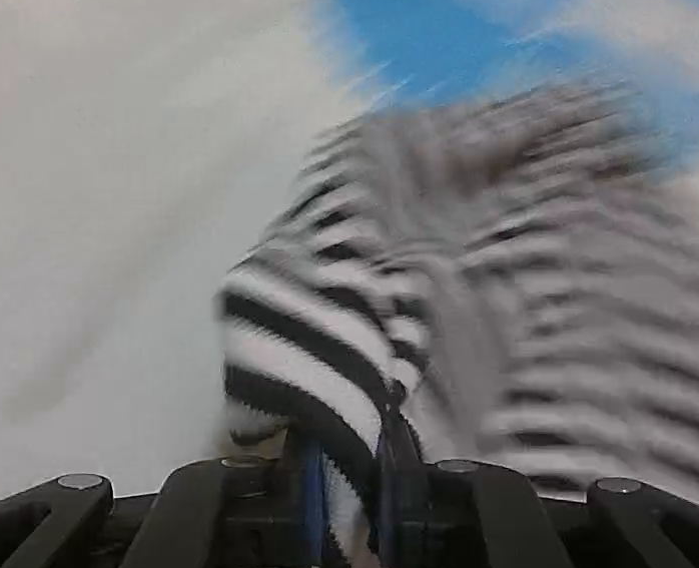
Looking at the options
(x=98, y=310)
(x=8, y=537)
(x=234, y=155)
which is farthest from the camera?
(x=234, y=155)

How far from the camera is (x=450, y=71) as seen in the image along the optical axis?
1.296 feet

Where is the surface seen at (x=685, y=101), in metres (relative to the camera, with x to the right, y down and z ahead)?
(0.218, -0.116, 0.440)

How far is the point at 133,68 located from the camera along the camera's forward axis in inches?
13.73

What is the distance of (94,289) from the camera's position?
0.923 feet

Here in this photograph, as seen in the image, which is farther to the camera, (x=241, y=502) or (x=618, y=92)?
(x=618, y=92)

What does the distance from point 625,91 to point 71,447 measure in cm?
36.7

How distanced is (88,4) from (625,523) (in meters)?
0.380

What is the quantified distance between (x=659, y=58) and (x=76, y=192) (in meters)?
0.379

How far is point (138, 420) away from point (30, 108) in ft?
0.539

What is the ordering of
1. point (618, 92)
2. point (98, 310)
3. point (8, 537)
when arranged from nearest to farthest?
point (8, 537) < point (98, 310) < point (618, 92)

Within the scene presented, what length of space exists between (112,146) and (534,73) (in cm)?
24.1

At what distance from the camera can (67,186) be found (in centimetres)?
30.4

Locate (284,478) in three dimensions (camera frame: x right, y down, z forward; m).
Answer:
(-0.010, 0.029, 0.108)

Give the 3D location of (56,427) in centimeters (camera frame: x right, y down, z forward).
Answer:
(-10.4, 5.2, 24.9)

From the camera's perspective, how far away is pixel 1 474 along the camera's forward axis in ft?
0.771

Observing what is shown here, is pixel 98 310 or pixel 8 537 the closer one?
pixel 8 537

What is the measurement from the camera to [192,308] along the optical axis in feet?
0.941

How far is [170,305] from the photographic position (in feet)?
0.936

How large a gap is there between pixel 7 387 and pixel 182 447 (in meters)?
0.069

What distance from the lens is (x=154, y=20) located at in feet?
1.214

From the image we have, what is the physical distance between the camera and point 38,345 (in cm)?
26.4

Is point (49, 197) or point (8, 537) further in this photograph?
point (49, 197)
